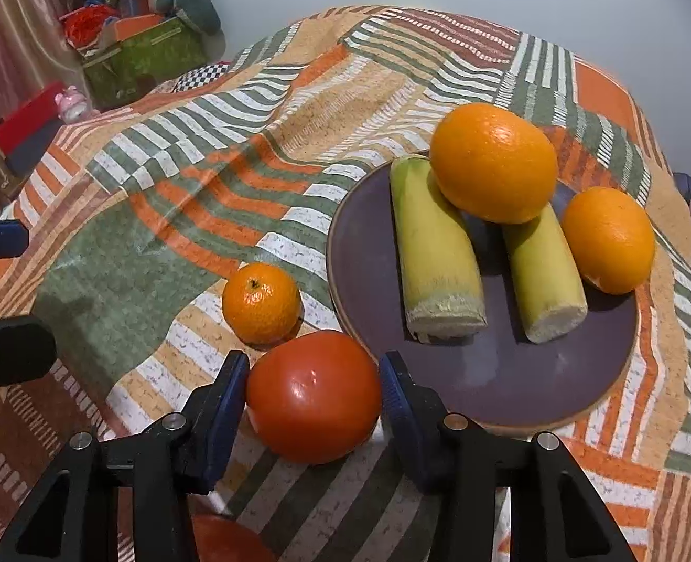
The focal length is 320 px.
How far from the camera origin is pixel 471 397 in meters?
0.13

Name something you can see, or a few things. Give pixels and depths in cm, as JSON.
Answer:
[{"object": "mandarin", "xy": [261, 302], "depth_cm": 13.6}, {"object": "cloth", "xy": [153, 260], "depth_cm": 18.5}, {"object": "plate", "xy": [494, 384], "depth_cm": 13.2}, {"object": "tomato", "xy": [315, 396], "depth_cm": 9.7}]

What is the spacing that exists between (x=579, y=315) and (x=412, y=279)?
8.6 centimetres

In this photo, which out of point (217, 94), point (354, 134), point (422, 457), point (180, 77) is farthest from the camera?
point (180, 77)

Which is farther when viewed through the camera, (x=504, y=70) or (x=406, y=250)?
(x=504, y=70)

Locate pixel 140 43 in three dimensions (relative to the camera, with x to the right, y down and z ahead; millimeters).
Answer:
(-788, -966, 838)

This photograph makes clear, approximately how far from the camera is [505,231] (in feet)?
0.55

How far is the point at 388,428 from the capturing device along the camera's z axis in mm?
125

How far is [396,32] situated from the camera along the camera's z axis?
0.33 m

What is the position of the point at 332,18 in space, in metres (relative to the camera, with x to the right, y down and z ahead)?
(-0.007, -0.386, 0.362)

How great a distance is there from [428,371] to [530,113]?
311 millimetres

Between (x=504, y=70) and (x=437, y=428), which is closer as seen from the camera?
(x=437, y=428)

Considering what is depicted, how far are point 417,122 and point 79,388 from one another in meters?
0.32

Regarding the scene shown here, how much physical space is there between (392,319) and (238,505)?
10.8 cm

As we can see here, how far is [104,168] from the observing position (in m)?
0.22

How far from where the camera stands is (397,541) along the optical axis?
0.298ft

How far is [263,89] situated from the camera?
1.069 ft

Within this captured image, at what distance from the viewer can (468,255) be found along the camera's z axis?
0.469ft
